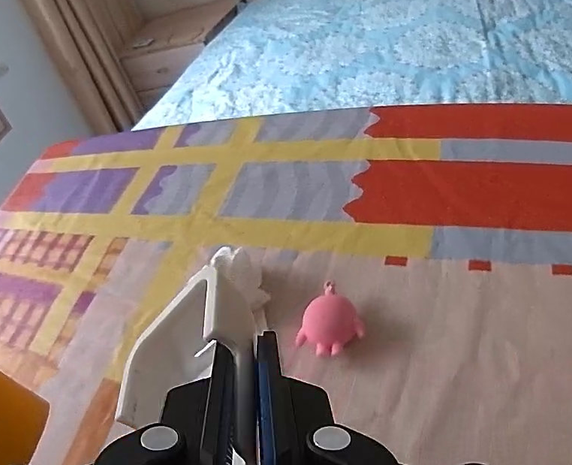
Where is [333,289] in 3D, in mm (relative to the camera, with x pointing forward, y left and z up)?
(261, -27, -32)

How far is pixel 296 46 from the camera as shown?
1179 millimetres

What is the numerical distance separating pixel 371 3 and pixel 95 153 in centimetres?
112.2

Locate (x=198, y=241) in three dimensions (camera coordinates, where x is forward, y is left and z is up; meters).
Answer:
(0.332, 0.063, -0.006)

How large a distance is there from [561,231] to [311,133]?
0.702 ft

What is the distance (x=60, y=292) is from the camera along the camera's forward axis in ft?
1.11

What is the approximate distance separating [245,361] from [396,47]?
1059 mm

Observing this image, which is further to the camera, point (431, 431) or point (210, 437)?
point (431, 431)

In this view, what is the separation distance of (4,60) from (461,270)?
1768 mm

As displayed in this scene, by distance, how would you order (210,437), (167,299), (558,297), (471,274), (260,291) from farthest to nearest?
1. (167,299)
2. (260,291)
3. (471,274)
4. (558,297)
5. (210,437)

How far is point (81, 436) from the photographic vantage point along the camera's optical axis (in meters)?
0.24

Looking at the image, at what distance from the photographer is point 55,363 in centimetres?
29.1

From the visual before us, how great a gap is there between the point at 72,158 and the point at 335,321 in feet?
1.31

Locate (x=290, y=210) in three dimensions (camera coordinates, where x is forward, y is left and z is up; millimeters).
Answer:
(325, -3, 15)

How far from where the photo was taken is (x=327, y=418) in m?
0.09

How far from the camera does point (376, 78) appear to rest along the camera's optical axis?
93.0cm

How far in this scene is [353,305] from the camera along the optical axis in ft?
0.78

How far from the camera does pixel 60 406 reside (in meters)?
0.26

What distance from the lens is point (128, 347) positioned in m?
0.28

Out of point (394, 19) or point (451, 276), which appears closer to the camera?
point (451, 276)

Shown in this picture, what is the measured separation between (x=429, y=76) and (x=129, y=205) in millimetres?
723

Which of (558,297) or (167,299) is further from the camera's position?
(167,299)

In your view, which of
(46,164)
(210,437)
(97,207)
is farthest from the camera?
(46,164)
